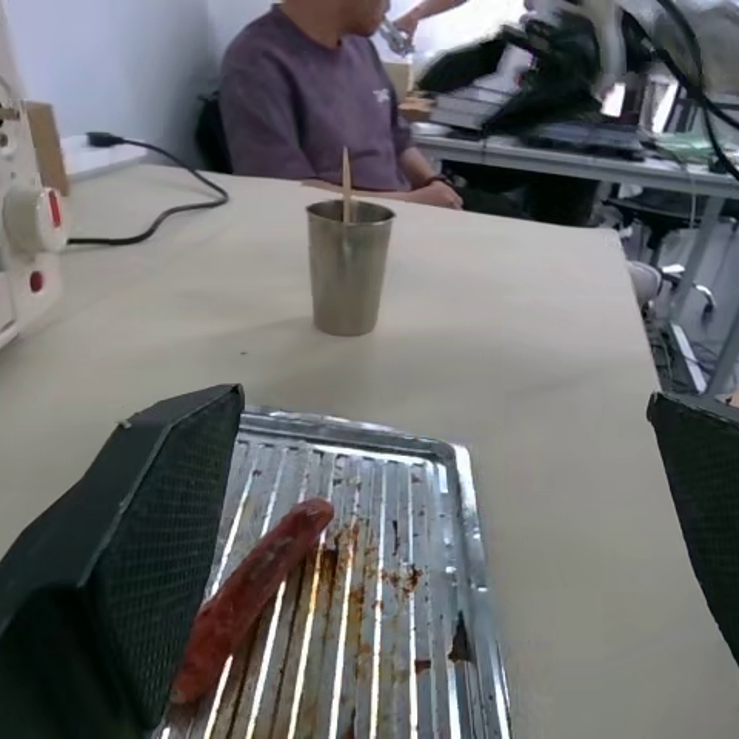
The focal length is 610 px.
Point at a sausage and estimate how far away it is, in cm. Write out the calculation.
Position in the image: (225, 619)
Opposite edges: (224, 583), (262, 610)
Apparent span = sqrt((262 - 224)^2 + (610 - 583)^2) = 47 px
Physical span ≈ 1.8 cm
Distance from the camera = focal length * physical span / apparent span = 610 * 1.8 / 47 = 23.4 cm
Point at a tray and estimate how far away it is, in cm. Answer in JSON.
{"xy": [376, 642], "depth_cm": 23.1}
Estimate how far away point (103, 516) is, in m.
0.061
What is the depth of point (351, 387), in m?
0.405
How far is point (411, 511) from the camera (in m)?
0.296
